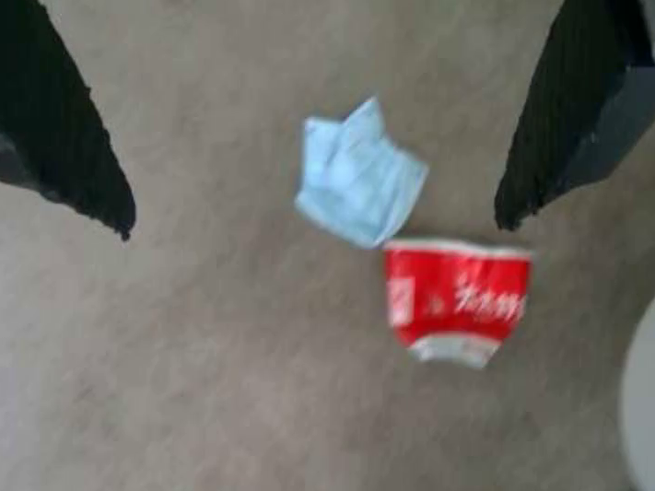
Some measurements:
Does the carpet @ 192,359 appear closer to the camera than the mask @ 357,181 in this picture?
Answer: No.
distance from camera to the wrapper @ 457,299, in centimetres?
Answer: 49
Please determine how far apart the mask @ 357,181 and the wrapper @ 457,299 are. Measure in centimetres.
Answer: 15
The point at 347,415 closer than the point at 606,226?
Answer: No.
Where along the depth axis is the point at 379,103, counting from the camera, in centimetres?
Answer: 44
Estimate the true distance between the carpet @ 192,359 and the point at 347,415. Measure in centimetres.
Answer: 20
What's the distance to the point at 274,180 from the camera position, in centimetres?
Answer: 48
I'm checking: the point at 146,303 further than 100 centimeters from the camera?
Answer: No.
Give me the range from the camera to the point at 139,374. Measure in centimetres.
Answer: 58
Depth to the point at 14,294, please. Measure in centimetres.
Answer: 54
